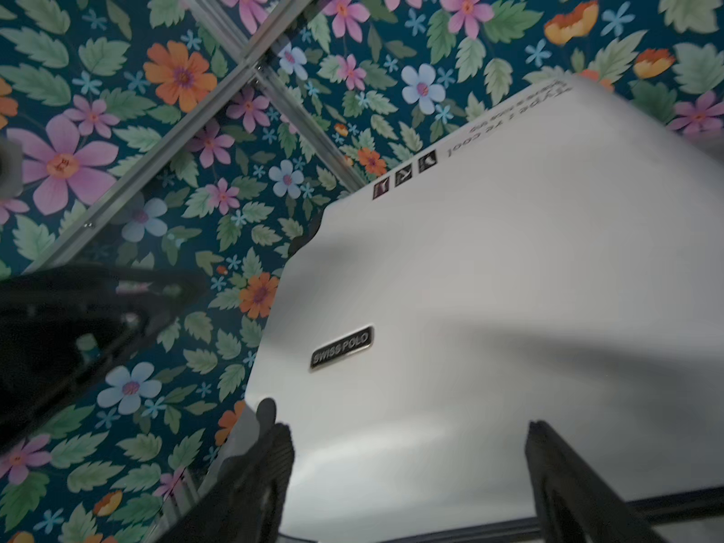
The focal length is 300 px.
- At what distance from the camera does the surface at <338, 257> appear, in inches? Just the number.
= 12.9
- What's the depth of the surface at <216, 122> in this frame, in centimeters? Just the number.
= 69.9
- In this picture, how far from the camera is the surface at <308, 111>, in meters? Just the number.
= 0.759
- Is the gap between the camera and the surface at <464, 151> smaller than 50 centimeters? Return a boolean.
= True
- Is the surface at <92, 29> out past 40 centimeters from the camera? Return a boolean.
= True
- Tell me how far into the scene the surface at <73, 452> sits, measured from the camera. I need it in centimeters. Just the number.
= 61.7
